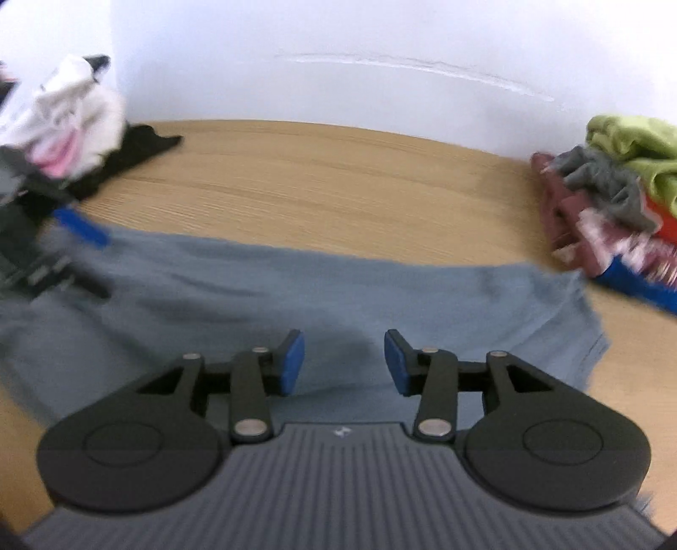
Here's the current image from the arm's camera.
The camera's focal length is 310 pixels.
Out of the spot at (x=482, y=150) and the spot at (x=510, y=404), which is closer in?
the spot at (x=510, y=404)

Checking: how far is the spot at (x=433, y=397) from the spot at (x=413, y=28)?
0.593 m

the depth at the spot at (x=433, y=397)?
0.073 m

